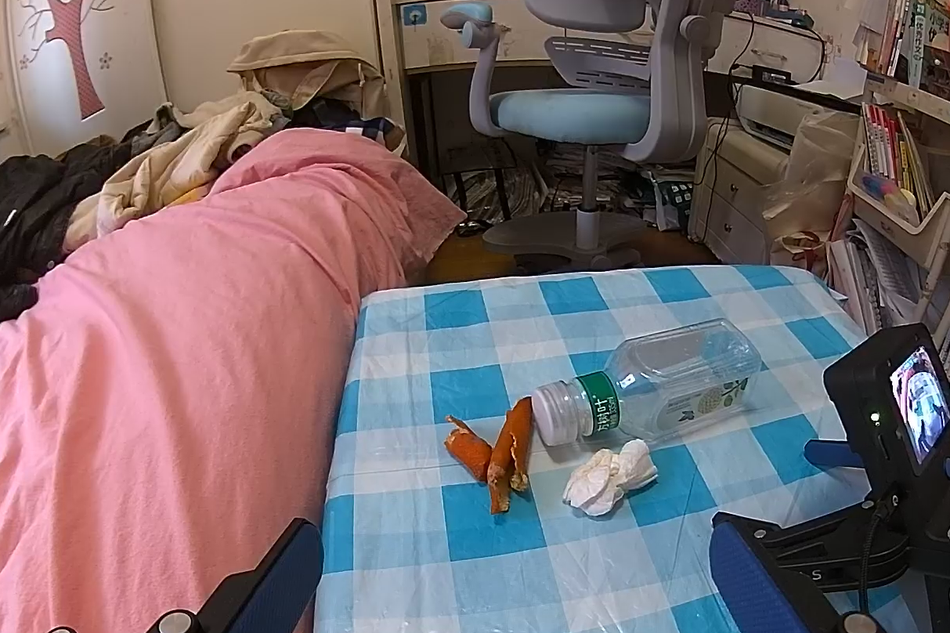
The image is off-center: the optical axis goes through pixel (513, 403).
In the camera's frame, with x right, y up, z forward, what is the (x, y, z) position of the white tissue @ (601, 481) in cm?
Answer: (5.0, -5.3, 27.0)
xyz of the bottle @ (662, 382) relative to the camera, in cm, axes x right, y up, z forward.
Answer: (9.1, 0.4, 28.8)
